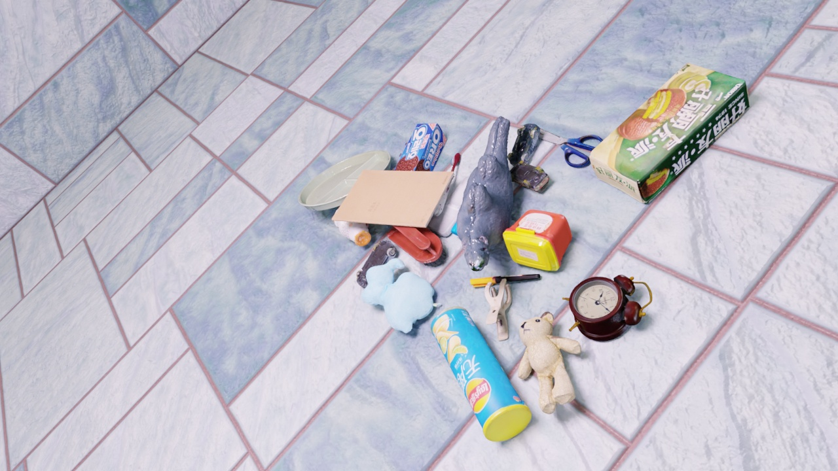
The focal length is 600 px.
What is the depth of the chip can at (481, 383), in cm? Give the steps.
Opposite edges: (449, 309), (514, 437)
Actual span across the line of sight ≈ 21.3 cm
Span in the image = sqrt((514 - 449)^2 + (437 - 309)^2) = 144 px
Depth = focal length * actual span / span in the image = 600 * 21.3 / 144 = 88.8 cm
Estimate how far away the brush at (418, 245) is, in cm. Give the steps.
Opposite edges: (394, 226), (437, 260)
Actual span across the line of sight ≈ 10.4 cm
Span in the image = sqrt((437 - 394)^2 + (260 - 226)^2) = 55 px
Depth = focal length * actual span / span in the image = 600 * 10.4 / 55 = 113.5 cm
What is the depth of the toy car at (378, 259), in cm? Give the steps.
Opposite edges: (357, 282), (394, 245)
Actual span across the line of sight ≈ 10.3 cm
Span in the image = sqrt((394 - 357)^2 + (282 - 245)^2) = 52 px
Depth = focal length * actual span / span in the image = 600 * 10.3 / 52 = 118.8 cm
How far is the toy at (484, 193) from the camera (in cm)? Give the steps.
Opposite edges: (509, 120), (469, 266)
Actual span across the line of sight ≈ 26.2 cm
Span in the image = sqrt((509 - 469)^2 + (266 - 120)^2) = 151 px
Depth = focal length * actual span / span in the image = 600 * 26.2 / 151 = 104.1 cm
